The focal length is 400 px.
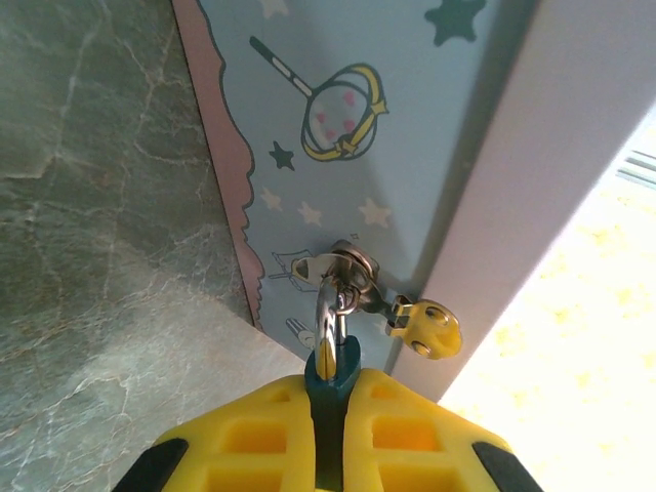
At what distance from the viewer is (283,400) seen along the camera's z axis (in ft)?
0.259

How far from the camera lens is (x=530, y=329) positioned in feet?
2.049

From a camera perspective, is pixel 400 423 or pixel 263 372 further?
pixel 263 372

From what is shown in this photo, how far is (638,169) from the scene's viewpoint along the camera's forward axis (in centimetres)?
62.9

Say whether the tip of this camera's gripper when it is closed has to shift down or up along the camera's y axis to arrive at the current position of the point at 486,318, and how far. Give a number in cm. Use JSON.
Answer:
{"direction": "up", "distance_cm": 2.2}

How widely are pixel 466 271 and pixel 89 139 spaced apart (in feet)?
0.226

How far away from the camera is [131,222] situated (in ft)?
0.287

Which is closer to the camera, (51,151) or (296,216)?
(51,151)

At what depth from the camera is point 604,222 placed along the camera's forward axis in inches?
25.20

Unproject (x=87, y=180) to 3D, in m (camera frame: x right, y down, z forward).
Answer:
(-0.044, -0.012, 0.074)

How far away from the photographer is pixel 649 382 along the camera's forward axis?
568 millimetres

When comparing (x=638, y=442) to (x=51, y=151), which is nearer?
(x=51, y=151)

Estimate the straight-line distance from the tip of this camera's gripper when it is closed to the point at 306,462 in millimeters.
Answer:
36

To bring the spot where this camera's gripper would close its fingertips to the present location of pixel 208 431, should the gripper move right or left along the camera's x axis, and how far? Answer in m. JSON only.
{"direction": "left", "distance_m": 0.020}

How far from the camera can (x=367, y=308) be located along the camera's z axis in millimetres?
85

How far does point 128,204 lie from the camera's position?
8.5 cm

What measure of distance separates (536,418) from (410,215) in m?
0.656

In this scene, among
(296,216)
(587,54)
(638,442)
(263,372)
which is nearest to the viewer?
(587,54)

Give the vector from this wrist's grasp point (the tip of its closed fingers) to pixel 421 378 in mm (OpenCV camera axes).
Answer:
(23, -2, 6)

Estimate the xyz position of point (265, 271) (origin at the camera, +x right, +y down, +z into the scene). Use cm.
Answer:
(-1.6, 0.7, 11.6)

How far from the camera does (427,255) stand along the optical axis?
0.228 ft

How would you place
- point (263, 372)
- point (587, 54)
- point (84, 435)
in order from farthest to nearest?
point (263, 372) > point (84, 435) > point (587, 54)

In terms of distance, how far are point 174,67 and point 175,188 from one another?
1.06 inches

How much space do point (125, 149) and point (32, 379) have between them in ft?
0.173

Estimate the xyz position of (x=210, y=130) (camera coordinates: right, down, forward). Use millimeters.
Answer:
(-25, -25, 88)

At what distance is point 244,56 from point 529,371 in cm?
67.1

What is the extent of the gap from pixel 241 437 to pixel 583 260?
2.316 ft
